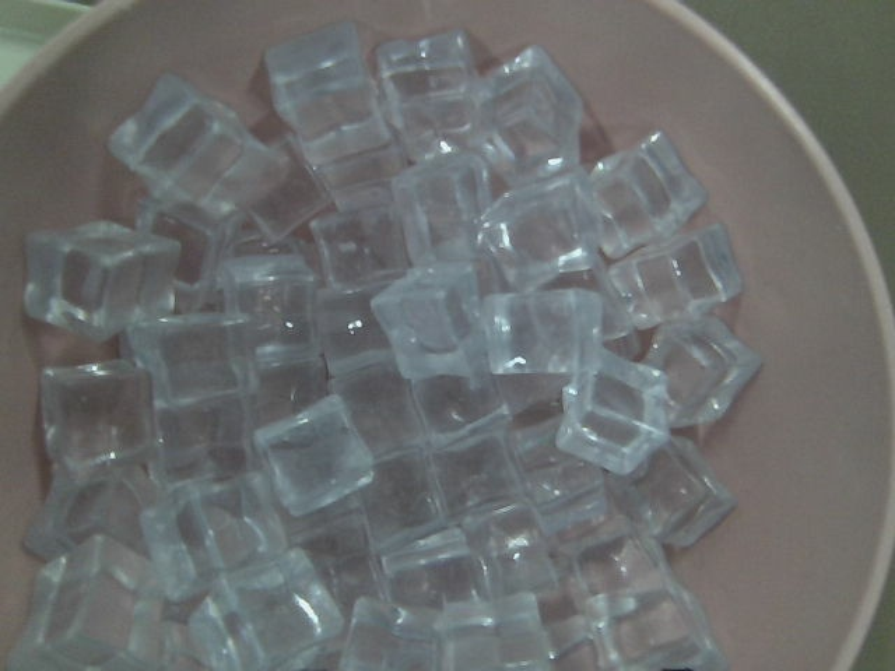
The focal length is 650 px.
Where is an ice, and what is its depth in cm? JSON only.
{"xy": [101, 276], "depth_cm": 13.9}
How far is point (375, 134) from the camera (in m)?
0.161
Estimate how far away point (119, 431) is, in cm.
15.3
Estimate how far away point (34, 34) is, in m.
0.207
